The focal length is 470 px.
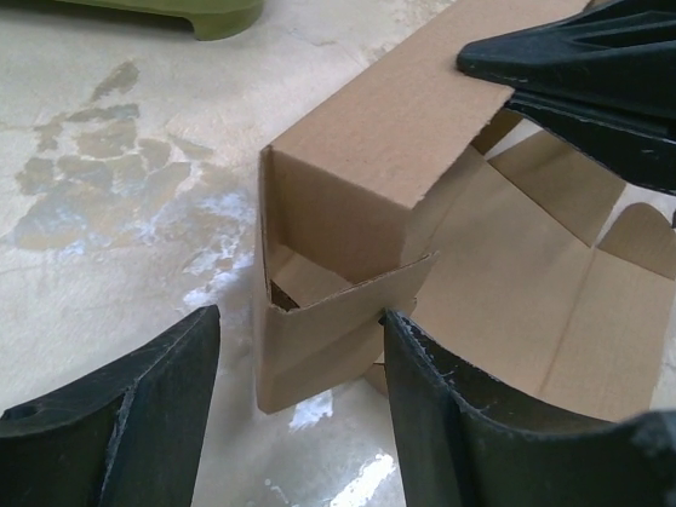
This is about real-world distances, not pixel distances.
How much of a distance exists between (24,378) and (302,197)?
0.124m

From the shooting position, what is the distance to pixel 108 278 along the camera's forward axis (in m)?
0.195

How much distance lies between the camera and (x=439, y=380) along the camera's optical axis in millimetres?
91

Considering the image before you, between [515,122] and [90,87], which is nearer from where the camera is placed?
[90,87]

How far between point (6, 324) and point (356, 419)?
0.144m

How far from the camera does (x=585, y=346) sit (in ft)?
0.839

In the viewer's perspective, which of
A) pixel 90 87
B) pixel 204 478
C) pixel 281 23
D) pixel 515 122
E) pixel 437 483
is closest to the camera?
pixel 437 483

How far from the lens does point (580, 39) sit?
0.158 meters

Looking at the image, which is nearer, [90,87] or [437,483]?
[437,483]

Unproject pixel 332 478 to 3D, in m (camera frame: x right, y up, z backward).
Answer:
(-0.002, -0.091, -0.192)

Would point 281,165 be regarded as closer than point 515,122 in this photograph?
Yes

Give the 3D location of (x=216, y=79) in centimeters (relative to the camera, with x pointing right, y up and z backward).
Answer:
(-6.9, 9.8, -26.1)

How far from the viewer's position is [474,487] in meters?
0.066

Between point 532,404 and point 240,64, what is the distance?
0.252 meters

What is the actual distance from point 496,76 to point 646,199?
256mm

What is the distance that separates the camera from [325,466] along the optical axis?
193 millimetres

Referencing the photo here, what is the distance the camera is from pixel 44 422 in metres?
0.066

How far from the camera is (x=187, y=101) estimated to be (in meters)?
0.248

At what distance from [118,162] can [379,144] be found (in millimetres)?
142

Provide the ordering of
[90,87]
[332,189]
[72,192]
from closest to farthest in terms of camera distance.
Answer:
[332,189]
[72,192]
[90,87]

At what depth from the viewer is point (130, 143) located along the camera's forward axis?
226 mm

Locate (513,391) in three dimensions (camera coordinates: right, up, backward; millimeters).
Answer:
(32, -25, -88)

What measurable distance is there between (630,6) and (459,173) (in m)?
0.127
